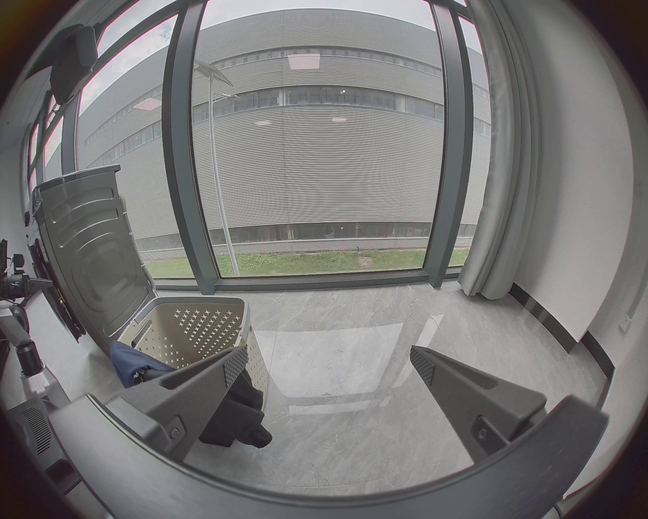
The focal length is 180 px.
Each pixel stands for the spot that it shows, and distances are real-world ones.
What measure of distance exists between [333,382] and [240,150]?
1.132 metres

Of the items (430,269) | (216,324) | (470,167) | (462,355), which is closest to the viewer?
(216,324)

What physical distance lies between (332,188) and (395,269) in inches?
26.78

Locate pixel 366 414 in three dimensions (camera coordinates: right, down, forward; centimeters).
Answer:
(13.6, 50.4, 44.6)

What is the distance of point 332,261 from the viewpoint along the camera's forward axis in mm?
1100

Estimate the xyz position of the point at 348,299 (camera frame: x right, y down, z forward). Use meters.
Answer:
(0.140, 0.230, 0.990)

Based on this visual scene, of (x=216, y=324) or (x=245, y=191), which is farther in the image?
(x=245, y=191)

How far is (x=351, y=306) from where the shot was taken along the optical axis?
93.5 cm

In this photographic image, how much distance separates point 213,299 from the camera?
1.499ft

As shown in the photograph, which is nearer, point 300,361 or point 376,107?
point 300,361

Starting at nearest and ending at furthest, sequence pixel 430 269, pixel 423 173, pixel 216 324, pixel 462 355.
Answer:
pixel 216 324 < pixel 462 355 < pixel 423 173 < pixel 430 269

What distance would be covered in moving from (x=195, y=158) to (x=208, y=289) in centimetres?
77.0

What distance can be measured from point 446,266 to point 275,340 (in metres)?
1.067

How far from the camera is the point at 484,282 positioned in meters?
0.858

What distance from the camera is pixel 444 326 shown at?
75.1 centimetres

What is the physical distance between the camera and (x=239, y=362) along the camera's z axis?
0.096 metres

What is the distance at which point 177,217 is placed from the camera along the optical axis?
28.68 inches

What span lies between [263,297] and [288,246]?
1.106 ft

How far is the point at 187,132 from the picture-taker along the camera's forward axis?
2.133 ft

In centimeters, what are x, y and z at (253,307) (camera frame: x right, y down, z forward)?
(-39.9, 27.0, 92.7)

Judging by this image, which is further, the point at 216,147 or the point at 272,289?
the point at 272,289

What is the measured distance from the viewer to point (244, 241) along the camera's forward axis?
99.6 centimetres

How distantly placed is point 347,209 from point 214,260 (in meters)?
0.889
